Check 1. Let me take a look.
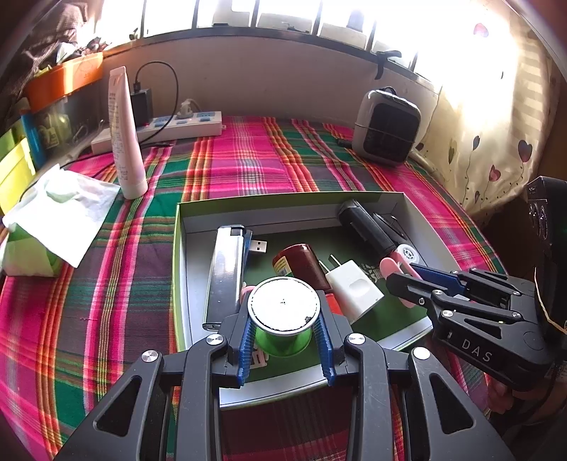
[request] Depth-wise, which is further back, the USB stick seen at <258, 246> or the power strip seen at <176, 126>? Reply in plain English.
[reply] Of the USB stick seen at <258, 246> and the power strip seen at <176, 126>, the one with the larger depth is the power strip.
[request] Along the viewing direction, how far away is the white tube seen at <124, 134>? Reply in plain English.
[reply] The camera is separated from the white tube seen at <124, 134> by 148 mm.
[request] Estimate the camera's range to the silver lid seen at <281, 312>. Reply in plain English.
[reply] The camera sees the silver lid seen at <281, 312> at a depth of 98 mm.
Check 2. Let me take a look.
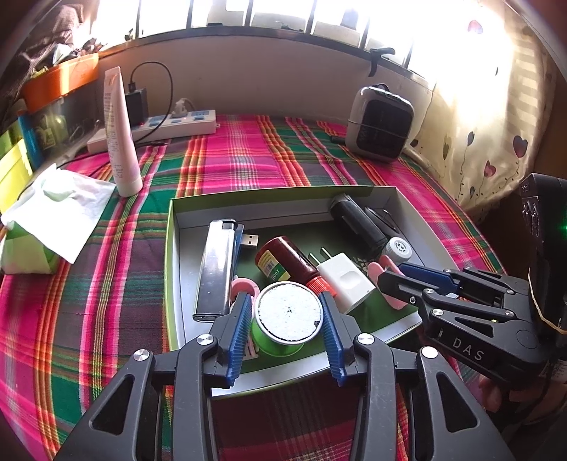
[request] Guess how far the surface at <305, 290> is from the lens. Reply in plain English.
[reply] The distance between the lens and the surface at <305, 290> is 121 mm.
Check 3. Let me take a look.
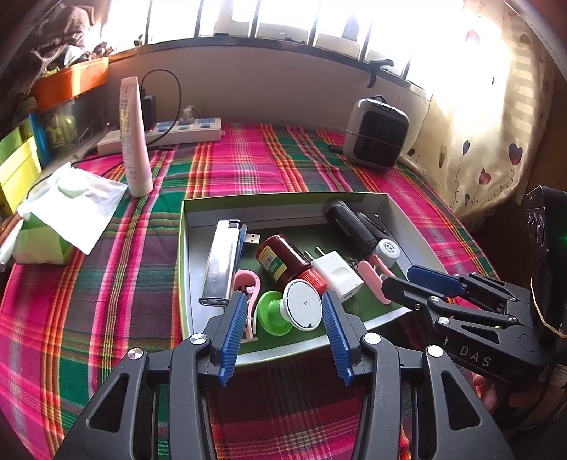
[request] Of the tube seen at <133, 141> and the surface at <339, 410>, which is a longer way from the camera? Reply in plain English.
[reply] Between the surface at <339, 410> and the tube seen at <133, 141>, the one that lies farther from the camera is the tube seen at <133, 141>.
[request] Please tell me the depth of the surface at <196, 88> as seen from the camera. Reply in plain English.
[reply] The surface at <196, 88> appears at a camera distance of 405 mm.
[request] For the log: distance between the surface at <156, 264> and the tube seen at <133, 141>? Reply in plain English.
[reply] The distance separating the surface at <156, 264> and the tube seen at <133, 141> is roughly 135 mm.
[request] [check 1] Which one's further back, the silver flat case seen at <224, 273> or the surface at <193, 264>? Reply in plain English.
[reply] Of the silver flat case seen at <224, 273> and the surface at <193, 264>, the more distant from the viewpoint is the surface at <193, 264>.
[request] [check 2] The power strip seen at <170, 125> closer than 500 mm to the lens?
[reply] yes
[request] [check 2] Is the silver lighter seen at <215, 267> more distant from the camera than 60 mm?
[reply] yes
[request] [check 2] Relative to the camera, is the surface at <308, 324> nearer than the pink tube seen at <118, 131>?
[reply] yes
